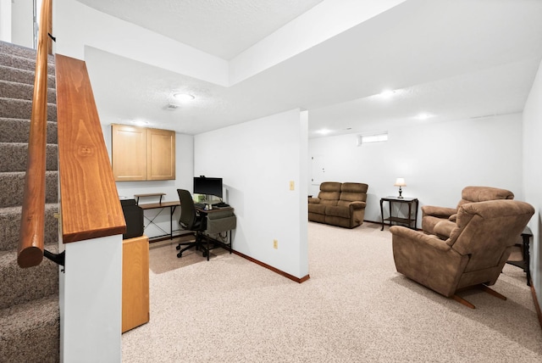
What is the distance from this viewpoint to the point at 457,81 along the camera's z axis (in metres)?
2.71

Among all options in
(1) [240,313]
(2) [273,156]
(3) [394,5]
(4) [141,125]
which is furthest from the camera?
(4) [141,125]

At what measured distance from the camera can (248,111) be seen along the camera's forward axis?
10.4 feet

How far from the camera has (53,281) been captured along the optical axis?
1054 millimetres

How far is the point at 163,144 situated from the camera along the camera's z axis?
4.67 m

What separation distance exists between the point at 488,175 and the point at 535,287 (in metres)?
2.72

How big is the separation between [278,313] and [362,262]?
1781mm

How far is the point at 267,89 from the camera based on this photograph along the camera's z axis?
92.2 inches

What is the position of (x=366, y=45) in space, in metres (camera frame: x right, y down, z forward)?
(0.63, -0.90, 1.54)

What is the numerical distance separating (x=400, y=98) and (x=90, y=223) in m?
3.81

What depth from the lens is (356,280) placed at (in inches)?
115

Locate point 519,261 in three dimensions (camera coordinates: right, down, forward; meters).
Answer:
(3.06, 0.98, 2.87)

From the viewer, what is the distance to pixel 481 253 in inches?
87.6

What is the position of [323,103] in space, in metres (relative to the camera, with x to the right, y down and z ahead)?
(0.64, -0.95, 2.86)

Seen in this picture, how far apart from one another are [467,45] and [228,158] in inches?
133

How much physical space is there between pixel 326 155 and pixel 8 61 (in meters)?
6.30

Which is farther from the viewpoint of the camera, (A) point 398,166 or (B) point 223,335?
(A) point 398,166

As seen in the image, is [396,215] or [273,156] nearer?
[273,156]

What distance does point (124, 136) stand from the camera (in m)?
4.19

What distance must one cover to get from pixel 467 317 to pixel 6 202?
3590 millimetres

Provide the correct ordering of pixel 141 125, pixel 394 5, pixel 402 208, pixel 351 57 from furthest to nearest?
pixel 402 208, pixel 141 125, pixel 351 57, pixel 394 5

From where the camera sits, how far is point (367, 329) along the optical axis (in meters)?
2.01
